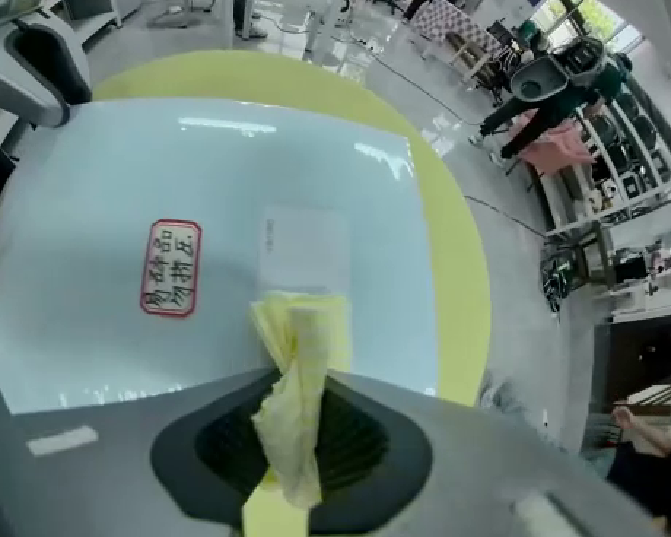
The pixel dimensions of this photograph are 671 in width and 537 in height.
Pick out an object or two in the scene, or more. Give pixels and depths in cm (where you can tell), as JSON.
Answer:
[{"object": "yellow cloth", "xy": [296, 372]}, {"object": "label", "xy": [171, 267], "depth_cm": 9.5}]

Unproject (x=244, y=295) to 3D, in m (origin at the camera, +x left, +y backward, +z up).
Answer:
(0.047, -0.108, -0.014)

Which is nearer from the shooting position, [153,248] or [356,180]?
[153,248]

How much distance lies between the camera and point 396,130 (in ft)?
0.858

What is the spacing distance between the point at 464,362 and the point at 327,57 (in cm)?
217.3

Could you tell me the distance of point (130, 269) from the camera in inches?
3.37

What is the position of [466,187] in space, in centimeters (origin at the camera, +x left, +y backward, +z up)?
(-103.1, -157.4, 61.3)

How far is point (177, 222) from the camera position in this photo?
3.91 inches

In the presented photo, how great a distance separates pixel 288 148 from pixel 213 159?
49 millimetres

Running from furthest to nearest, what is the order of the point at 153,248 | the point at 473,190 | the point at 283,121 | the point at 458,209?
1. the point at 473,190
2. the point at 458,209
3. the point at 283,121
4. the point at 153,248

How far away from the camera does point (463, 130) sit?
1833 mm

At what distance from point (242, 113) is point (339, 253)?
11.9 cm

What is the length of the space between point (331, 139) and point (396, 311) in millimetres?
129

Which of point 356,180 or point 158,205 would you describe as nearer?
point 158,205

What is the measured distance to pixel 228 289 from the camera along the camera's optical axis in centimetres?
10.5

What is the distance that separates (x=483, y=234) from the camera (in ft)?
5.026

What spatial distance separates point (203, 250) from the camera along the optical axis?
0.103 meters

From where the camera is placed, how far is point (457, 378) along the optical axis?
0.718ft
